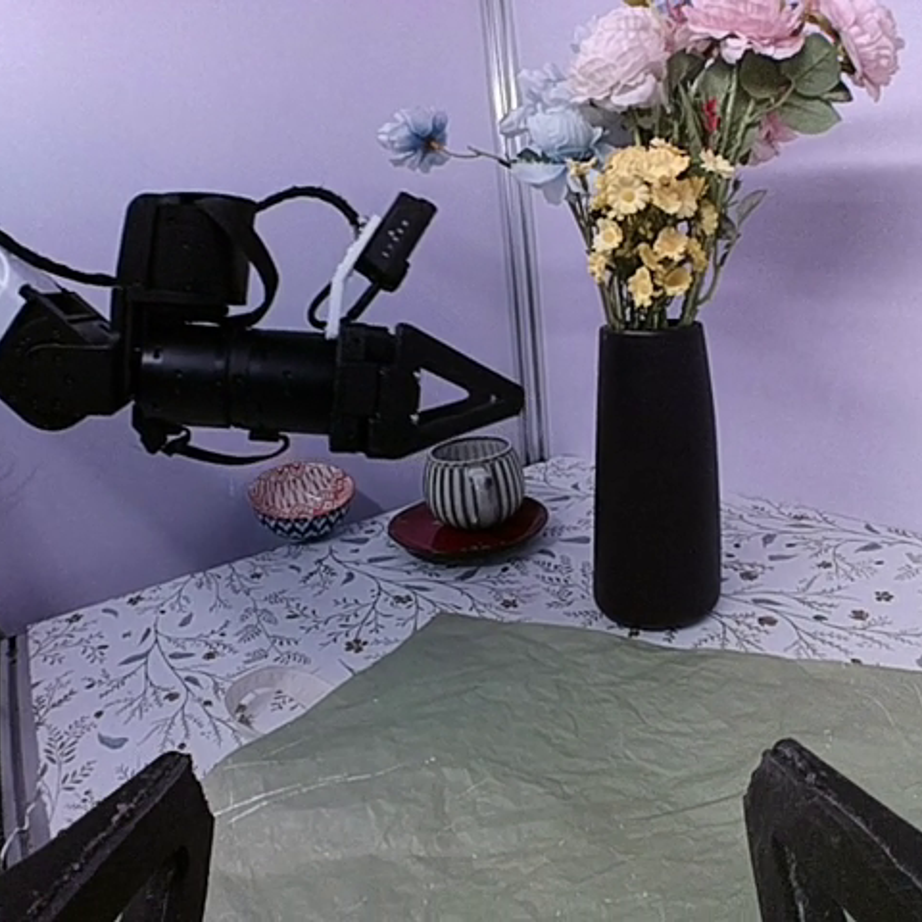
* **the black vase at (655,442) approach depth from the gripper tips:** 0.316 m
* **the black vase at (655,442) lateral position vs fingertips:** right 0.121 m
